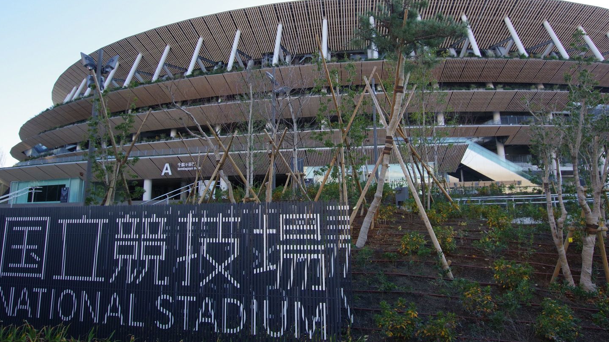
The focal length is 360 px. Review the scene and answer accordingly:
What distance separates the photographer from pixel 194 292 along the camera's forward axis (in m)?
5.57

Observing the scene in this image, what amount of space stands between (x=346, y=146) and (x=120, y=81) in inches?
1621

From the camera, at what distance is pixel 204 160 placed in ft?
43.6

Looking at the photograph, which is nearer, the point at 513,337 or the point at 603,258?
the point at 513,337

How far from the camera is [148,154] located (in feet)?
94.8

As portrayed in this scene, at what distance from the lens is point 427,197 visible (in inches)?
491

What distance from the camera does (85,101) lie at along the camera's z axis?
118 ft

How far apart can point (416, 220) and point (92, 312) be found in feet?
28.3

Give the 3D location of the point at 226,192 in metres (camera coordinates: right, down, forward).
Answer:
(-3.57, 1.00, 16.58)

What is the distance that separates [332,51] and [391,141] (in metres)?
31.0

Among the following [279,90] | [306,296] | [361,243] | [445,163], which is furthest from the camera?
[445,163]

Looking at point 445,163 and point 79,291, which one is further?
point 445,163

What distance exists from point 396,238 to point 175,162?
2347 cm

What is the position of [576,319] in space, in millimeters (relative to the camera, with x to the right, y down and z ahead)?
(4028, 2203, 5257)

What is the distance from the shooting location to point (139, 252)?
19.5 feet

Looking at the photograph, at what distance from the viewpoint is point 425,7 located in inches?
293

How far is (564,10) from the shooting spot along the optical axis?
3383 centimetres

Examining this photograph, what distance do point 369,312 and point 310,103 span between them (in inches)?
952

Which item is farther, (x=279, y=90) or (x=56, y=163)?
(x=56, y=163)

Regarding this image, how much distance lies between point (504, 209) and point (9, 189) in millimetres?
43976

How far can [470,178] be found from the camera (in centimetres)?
2717

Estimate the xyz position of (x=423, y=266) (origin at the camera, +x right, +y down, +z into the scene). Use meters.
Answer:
(2.46, 1.98, 7.39)

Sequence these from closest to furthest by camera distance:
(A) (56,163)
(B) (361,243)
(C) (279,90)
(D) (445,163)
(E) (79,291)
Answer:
(E) (79,291), (B) (361,243), (C) (279,90), (D) (445,163), (A) (56,163)
